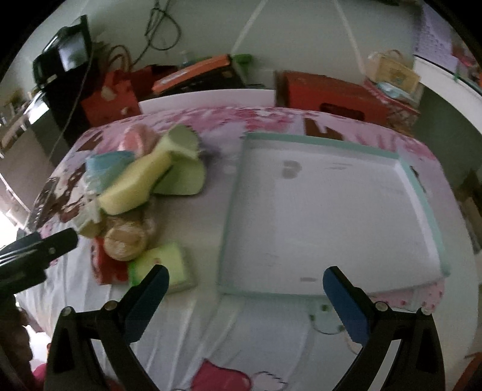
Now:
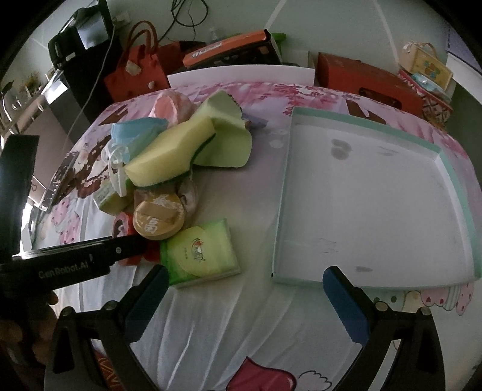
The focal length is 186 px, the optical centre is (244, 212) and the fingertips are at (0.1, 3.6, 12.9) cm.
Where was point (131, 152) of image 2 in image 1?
[103, 183]
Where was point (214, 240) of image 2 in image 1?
[170, 259]
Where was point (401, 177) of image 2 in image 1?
[355, 188]
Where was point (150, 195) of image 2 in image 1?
[120, 221]
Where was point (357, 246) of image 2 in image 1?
[302, 259]
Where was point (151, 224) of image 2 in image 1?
[120, 247]
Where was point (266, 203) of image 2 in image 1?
[217, 225]
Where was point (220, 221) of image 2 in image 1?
[173, 243]
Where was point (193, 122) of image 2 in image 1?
[154, 155]
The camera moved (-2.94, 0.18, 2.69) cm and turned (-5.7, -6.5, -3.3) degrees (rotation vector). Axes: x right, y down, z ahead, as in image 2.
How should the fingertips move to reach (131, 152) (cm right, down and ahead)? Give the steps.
Same point in image 1: (103, 183)
Lens distortion: too large to triangulate
Depth ~ 15.7 cm
Right of the camera ~ -11.5 cm
Down from the camera ~ -6.1 cm
From the fingertips = (right, down, depth) - fingertips = (-11.5, -6.1, 15.7) - (0.1, 3.6, 12.9) = (-11.6, -9.7, 2.8) cm
Would closing now pinch that exact spot? no
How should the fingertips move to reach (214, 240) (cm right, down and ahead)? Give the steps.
Same point in image 1: (170, 259)
Lens distortion: too large to triangulate
Depth ~ 14.5 cm
Right of the camera = (x - centre x) * depth / focal length = (214 - 244) * 14.5 / 186 = -2.3 cm
Down from the camera = (y - centre y) * depth / focal length = (240 - 212) * 14.5 / 186 = 2.2 cm
From the fingertips = (right, down, depth) - fingertips = (-2.3, 2.2, 14.5) - (0.1, 3.6, 12.9) = (-2.4, -1.4, 1.6) cm
Would closing now pinch that exact spot? no
